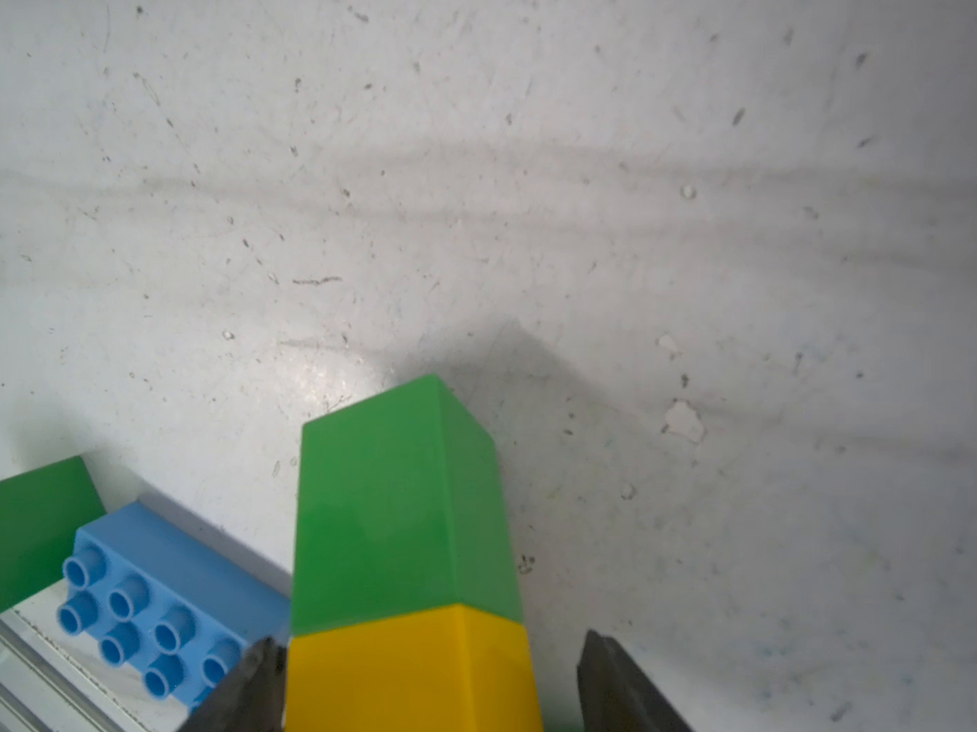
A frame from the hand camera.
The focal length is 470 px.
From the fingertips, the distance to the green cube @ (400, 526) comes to 0.034 m.
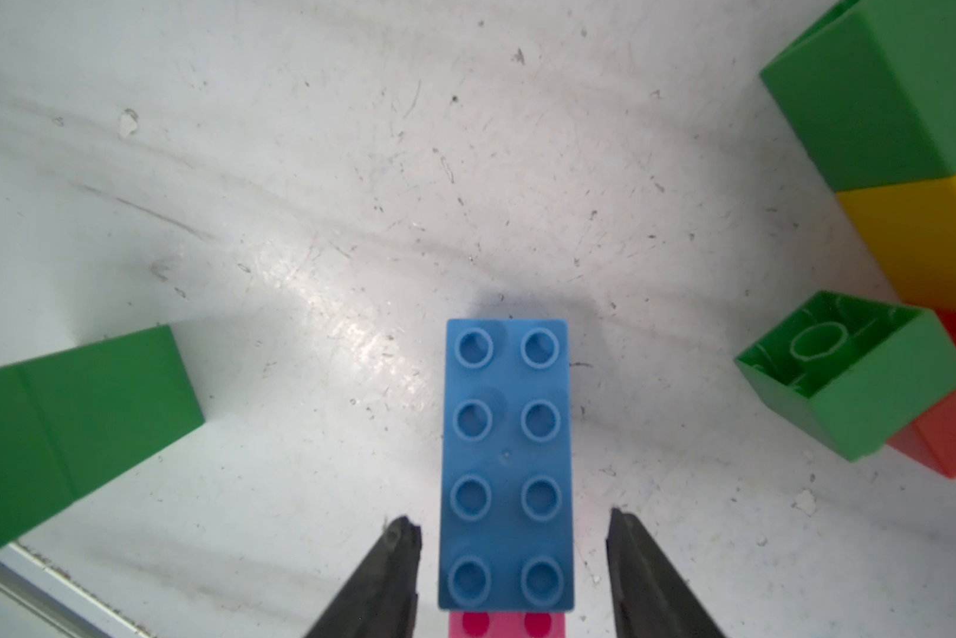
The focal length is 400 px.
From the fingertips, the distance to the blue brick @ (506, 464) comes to 0.018 m.
